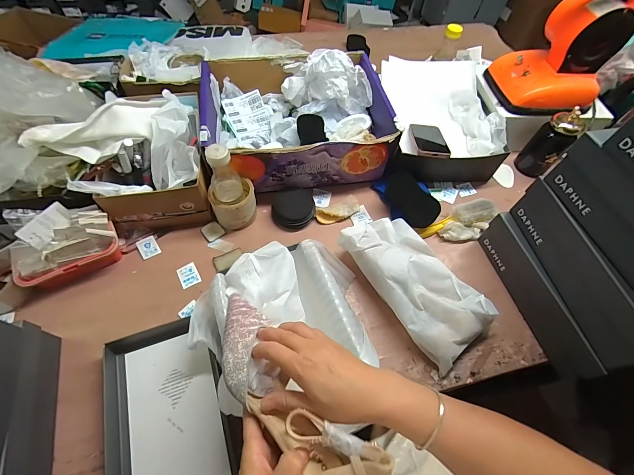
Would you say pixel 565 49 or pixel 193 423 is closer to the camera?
pixel 193 423

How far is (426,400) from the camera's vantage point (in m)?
0.307

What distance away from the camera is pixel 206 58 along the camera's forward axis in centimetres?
76.4

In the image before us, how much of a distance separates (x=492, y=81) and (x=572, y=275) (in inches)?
20.87

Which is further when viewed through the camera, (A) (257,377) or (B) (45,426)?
(B) (45,426)

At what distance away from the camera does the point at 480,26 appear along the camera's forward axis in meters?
1.147

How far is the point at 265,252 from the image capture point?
50.2cm

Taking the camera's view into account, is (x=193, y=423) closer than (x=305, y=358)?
No

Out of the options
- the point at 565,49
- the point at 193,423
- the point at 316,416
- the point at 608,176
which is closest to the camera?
the point at 316,416

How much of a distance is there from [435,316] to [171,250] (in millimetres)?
519

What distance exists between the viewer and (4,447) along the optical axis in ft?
1.223

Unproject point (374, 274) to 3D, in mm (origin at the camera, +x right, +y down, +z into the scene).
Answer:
(103, 65, 550)

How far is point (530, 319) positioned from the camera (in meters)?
0.572

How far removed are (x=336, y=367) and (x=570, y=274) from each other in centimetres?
42.2

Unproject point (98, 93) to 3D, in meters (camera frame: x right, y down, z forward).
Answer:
(-0.495, -0.328, 0.702)

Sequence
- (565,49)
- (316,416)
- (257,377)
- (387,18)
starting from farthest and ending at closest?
(387,18) → (565,49) → (257,377) → (316,416)

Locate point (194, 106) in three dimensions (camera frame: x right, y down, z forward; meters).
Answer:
(-0.288, -0.308, 0.726)

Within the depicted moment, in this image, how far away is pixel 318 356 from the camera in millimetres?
321

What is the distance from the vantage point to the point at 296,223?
2.146 feet

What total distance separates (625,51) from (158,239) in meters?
1.111

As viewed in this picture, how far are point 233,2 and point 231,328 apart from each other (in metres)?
2.633

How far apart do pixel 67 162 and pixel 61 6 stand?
229.9 cm

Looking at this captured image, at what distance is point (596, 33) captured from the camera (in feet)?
2.043
